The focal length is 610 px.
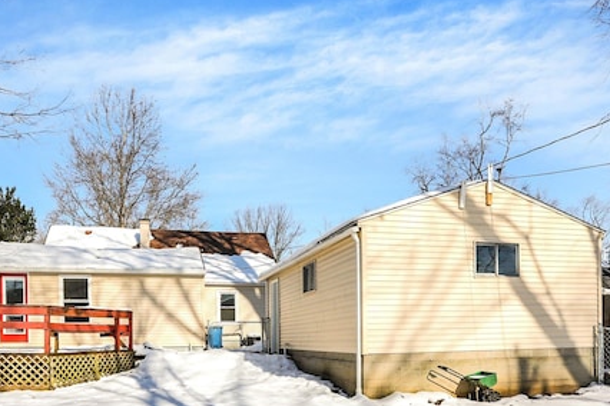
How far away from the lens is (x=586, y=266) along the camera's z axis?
12724 millimetres

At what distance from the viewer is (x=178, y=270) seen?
19234 millimetres

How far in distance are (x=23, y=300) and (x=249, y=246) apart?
13.3 m

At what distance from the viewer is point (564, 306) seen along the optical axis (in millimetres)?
12425

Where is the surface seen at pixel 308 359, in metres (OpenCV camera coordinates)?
(0.08, 3.66, 14.08)

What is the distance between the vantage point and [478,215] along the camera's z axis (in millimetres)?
12097

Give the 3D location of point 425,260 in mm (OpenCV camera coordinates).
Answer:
(2270, 1099, 11564)

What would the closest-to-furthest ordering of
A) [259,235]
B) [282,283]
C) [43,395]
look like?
[43,395] → [282,283] → [259,235]

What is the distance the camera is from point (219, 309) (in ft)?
73.3

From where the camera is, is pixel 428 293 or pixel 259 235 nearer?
pixel 428 293

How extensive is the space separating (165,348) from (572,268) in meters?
12.3

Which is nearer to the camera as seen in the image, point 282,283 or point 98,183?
point 282,283

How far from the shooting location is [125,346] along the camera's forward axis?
58.2ft

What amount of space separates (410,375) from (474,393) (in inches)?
48.5

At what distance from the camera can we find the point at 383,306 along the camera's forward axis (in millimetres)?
11097

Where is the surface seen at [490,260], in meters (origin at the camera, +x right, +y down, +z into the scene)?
(3.62, 1.14, 12.09)

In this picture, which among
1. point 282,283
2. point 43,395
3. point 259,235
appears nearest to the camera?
point 43,395

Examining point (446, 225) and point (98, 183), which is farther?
point (98, 183)

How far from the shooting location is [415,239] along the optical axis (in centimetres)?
1159

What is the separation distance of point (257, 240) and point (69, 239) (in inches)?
355

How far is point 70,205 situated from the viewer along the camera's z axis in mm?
33889

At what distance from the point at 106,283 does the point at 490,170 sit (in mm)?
12405

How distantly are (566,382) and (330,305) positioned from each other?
488 centimetres
